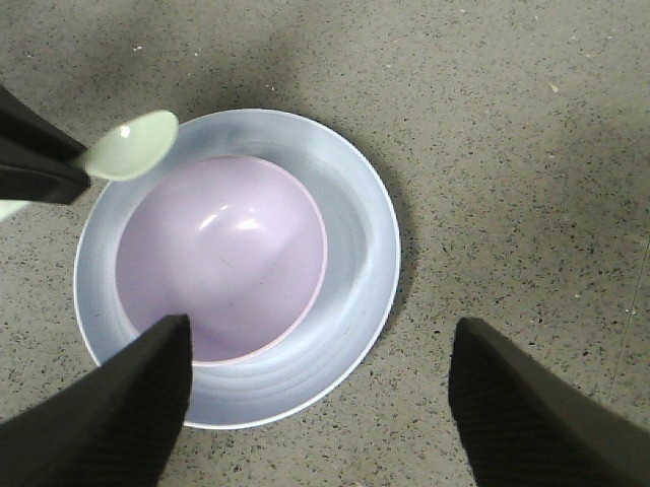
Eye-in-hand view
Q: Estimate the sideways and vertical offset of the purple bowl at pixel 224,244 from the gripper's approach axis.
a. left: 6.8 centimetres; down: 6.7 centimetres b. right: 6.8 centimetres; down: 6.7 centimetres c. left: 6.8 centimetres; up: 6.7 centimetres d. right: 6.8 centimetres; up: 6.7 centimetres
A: a
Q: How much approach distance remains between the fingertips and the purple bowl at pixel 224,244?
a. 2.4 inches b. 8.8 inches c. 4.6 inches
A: b
